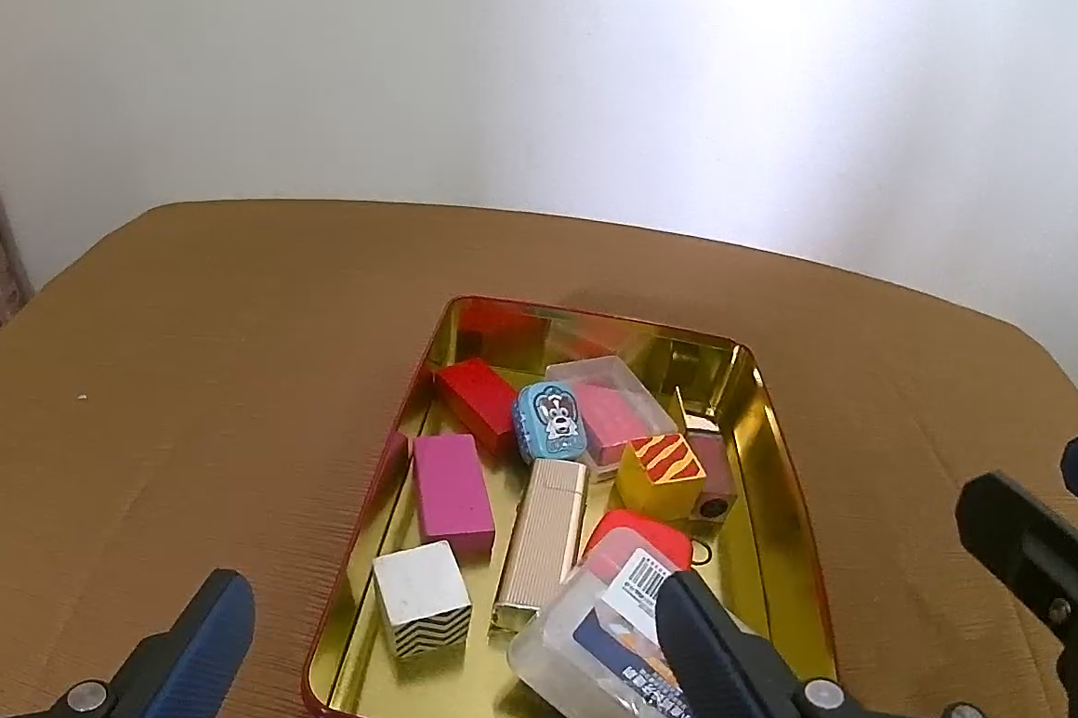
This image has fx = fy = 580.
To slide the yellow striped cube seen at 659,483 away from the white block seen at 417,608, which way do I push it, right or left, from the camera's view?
right
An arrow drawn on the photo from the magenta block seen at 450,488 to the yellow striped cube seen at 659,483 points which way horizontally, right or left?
right
